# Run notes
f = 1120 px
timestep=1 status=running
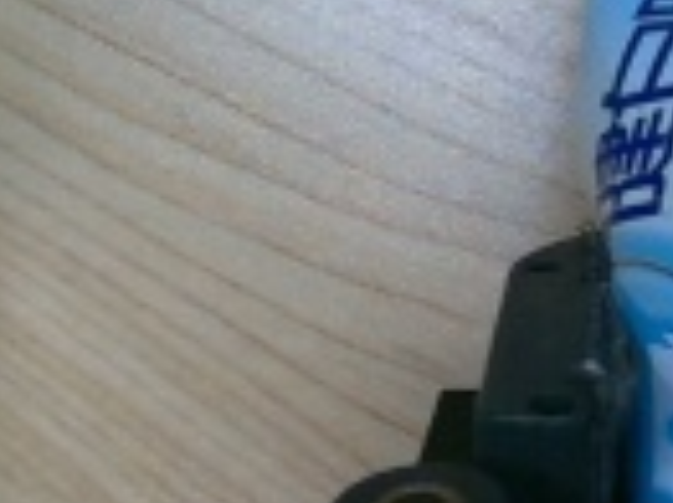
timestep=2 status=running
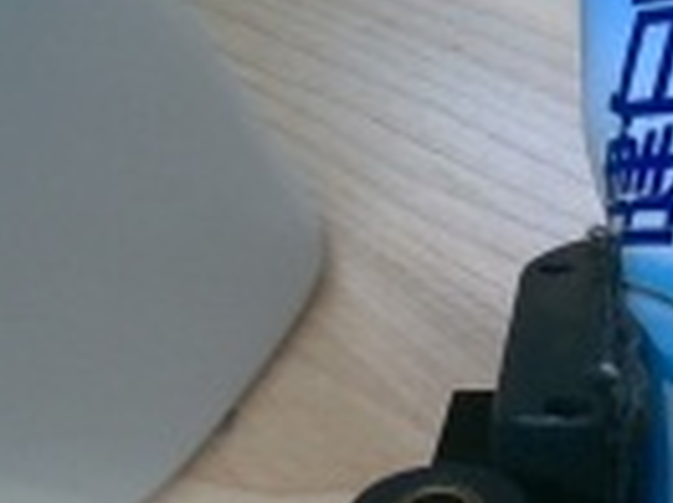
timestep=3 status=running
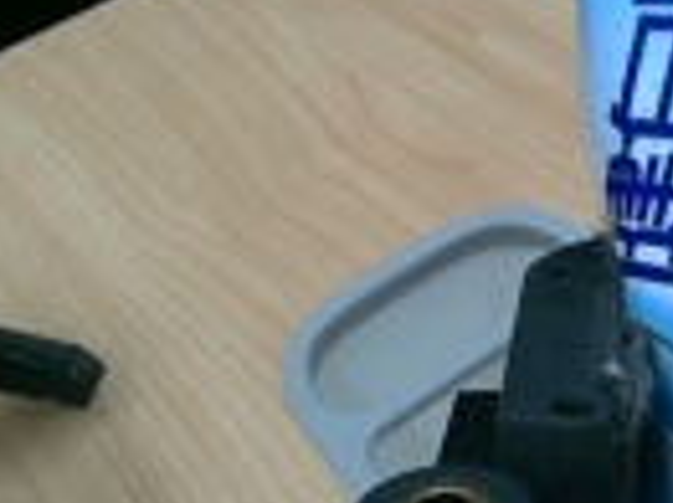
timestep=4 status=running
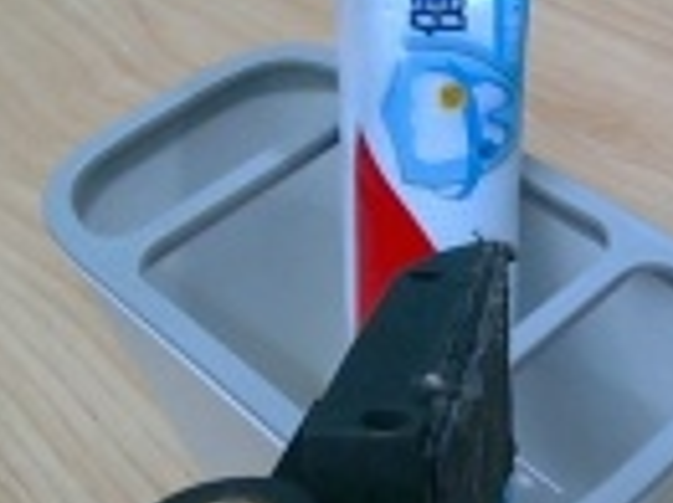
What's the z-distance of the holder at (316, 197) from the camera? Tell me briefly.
About 10.2 inches.
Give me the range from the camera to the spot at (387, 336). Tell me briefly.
About 3.5 inches.
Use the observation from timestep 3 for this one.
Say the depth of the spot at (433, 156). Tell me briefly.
Its depth is about 18.3 inches.
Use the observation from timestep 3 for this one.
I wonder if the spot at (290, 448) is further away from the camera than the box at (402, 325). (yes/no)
yes
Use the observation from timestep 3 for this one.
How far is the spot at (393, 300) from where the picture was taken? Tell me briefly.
Depth: 10.5 inches.
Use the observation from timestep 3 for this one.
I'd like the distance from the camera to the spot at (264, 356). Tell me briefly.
Approximately 16.3 inches.
